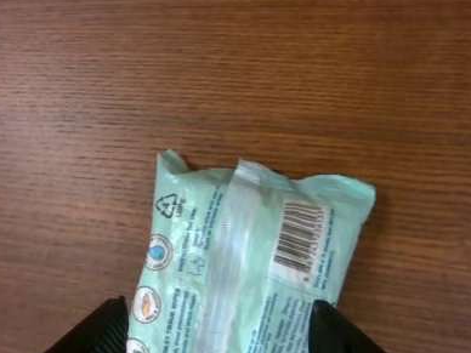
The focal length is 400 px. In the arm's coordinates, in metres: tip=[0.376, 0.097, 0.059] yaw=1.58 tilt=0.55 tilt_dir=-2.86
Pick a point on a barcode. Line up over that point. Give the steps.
Barcode: pixel (300, 227)
Where the gripper would land: (236, 288)
Offset right in the picture ≈ 0.022 m
Offset up in the picture ≈ 0.021 m
Picture right, in the arm's axes = (cos(yaw), sin(yaw)) = (cos(1.58), sin(1.58)) = (-0.009, 1.000)
Picture up, in the arm's axes = (-sin(yaw), cos(yaw)) = (-1.000, -0.009)
Move = offset right × picture right + offset up × picture up = 0.022 × (-0.009, 1.000) + 0.021 × (-1.000, -0.009) = (-0.021, 0.022) m
Goal = tip + move = (0.376, 0.097) + (-0.021, 0.022) = (0.355, 0.119) m
Length of the move = √((-0.021)² + 0.022²) = 0.030 m
Already lined up (within 0.02 m)? 0.030 ≥ 0.02, so no
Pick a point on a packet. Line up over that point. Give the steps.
Packet: pixel (251, 245)
Where the gripper would land: (236, 288)
Offset right in the picture ≈ 0.005 m
Offset up in the picture ≈ 0.015 m
Picture right, in the arm's axes = (cos(yaw), sin(yaw)) = (cos(1.58), sin(1.58)) = (-0.009, 1.000)
Picture up, in the arm's axes = (-sin(yaw), cos(yaw)) = (-1.000, -0.009)
Move = offset right × picture right + offset up × picture up = 0.005 × (-0.009, 1.000) + 0.015 × (-1.000, -0.009) = (-0.015, 0.005) m
Goal = tip + move = (0.376, 0.097) + (-0.015, 0.005) = (0.361, 0.102) m
Length of the move = √((-0.015)² + 0.005²) = 0.016 m
Already lined up (within 0.02 m)? 0.016 < 0.02, so yes
